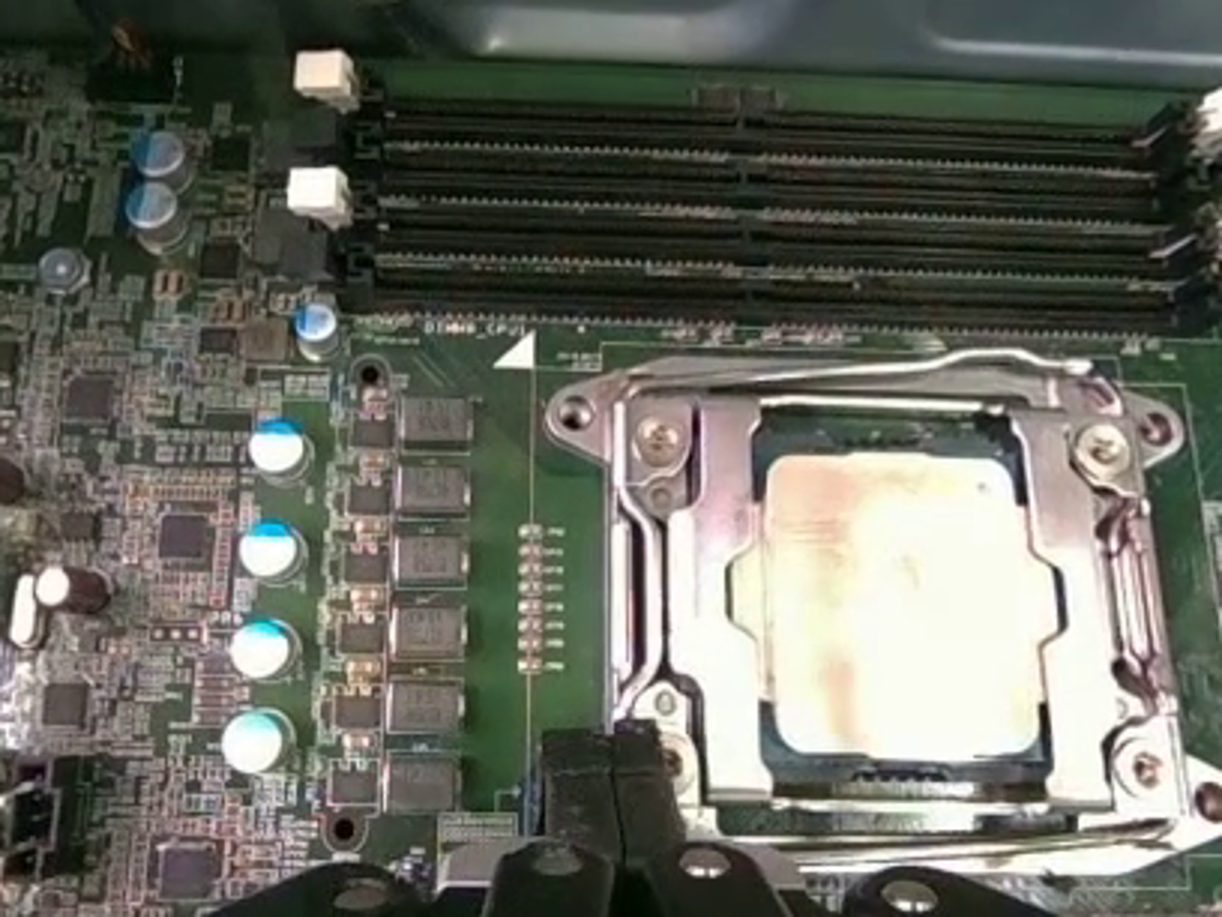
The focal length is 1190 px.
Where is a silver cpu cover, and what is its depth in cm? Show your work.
Location: (891, 630)
Edge pixels: (610, 621), (1161, 610)
Apparent size = √((1161 - 610)² + (621 - 610)²) = 551 px
True size ≈ 8.3 cm
Distance = focal length · true size / apparent size = 1190 · 8.3 / 551 = 17.9 cm
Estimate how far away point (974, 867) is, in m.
0.165
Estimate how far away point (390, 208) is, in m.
0.191
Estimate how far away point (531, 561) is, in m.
0.179
